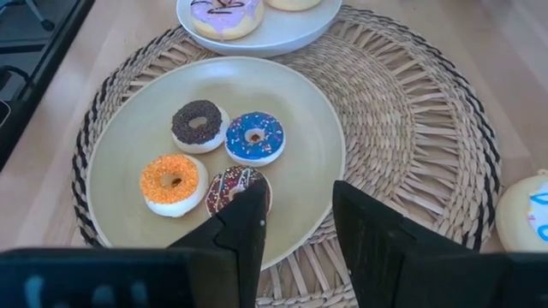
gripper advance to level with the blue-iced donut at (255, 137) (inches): 5
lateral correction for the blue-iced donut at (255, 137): left
